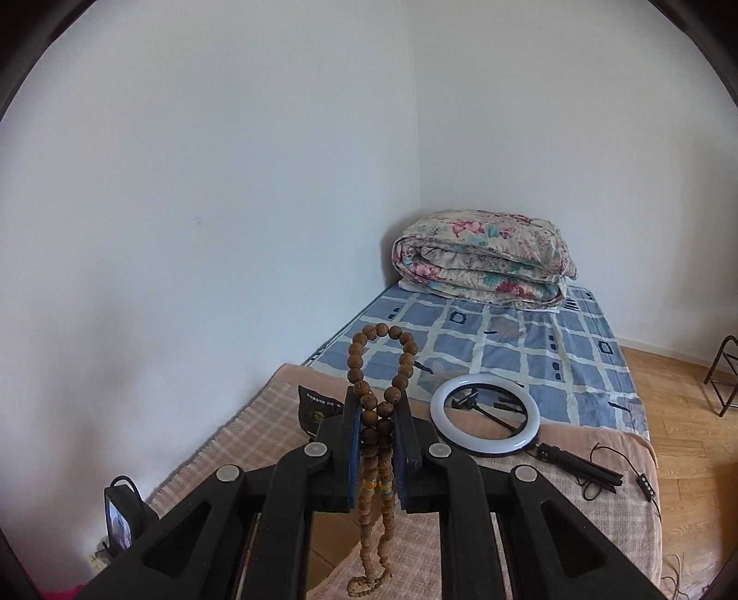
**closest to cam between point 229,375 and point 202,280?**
point 202,280

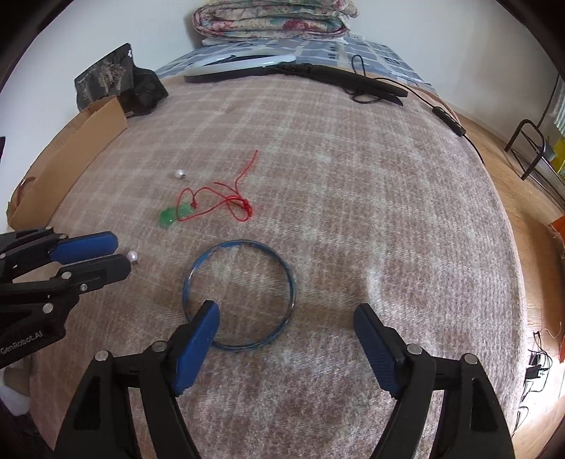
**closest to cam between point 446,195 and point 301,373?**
point 301,373

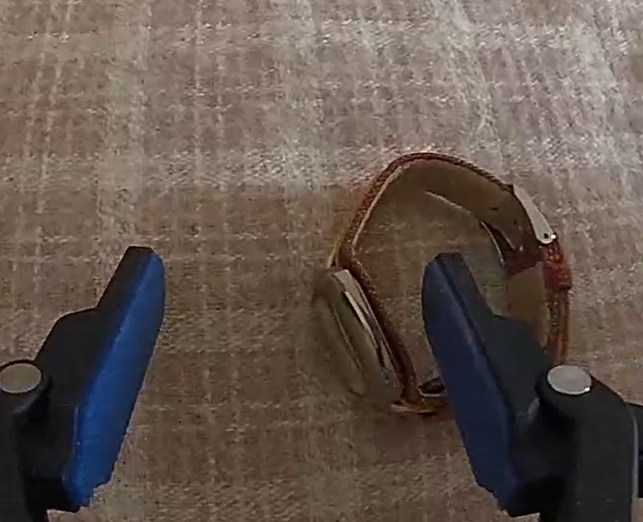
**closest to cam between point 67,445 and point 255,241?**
point 67,445

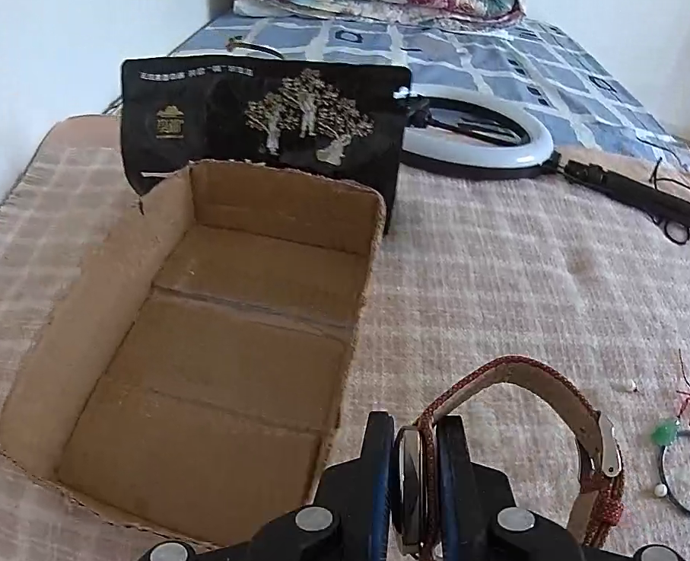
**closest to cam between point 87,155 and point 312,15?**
point 87,155

